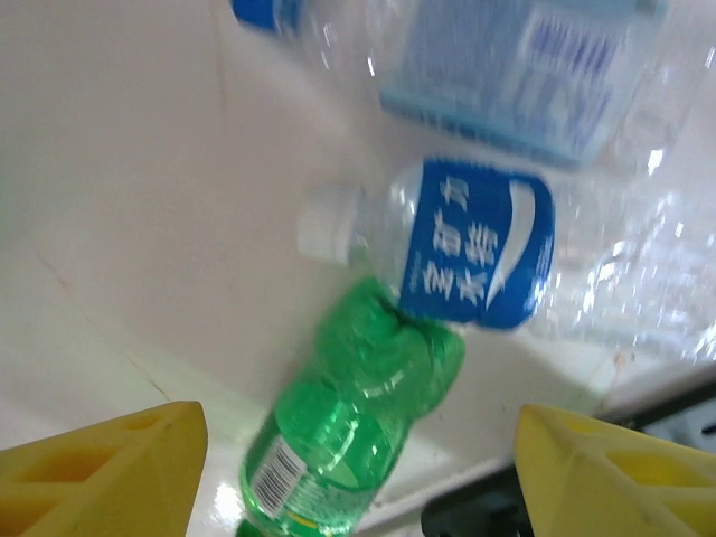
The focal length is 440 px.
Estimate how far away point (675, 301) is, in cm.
20.4
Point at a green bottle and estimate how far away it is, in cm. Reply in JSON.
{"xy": [382, 368], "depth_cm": 16.8}
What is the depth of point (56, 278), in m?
0.229
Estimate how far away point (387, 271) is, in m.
0.160
